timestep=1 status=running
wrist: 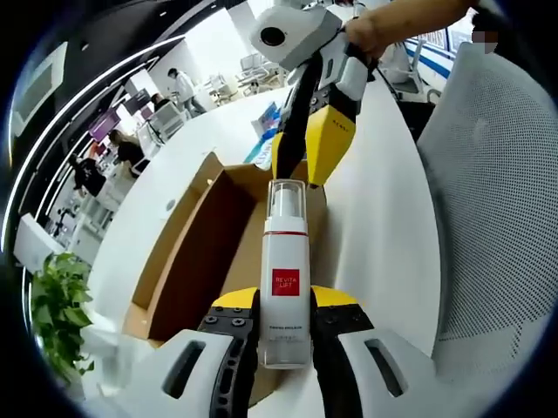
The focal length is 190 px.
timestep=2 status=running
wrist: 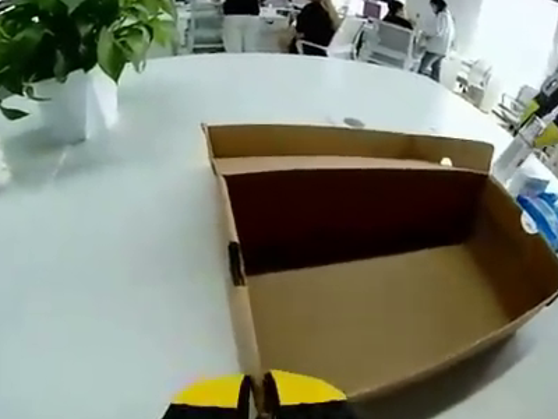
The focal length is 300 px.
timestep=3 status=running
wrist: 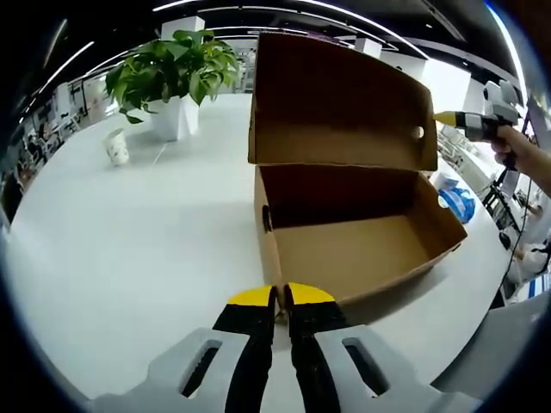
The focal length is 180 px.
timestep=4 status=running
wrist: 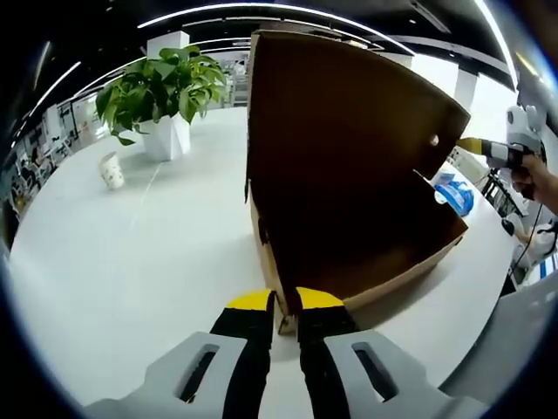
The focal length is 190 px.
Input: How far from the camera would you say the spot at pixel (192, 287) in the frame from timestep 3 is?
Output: 0.178 metres
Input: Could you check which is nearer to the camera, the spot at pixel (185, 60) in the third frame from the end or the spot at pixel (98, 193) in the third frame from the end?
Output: The spot at pixel (98, 193) in the third frame from the end
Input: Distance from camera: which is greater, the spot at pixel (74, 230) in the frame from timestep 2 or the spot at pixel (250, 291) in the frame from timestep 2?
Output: The spot at pixel (74, 230) in the frame from timestep 2
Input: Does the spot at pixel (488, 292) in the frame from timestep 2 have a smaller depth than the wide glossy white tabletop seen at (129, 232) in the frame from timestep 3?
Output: No
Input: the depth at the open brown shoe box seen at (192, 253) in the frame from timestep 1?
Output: 0.224 metres
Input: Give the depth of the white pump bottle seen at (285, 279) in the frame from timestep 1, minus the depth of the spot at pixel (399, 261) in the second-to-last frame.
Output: -0.116 metres
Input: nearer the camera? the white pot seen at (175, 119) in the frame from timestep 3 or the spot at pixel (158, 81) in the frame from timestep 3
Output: The spot at pixel (158, 81) in the frame from timestep 3
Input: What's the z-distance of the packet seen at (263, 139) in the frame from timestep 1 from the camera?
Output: 0.402 metres
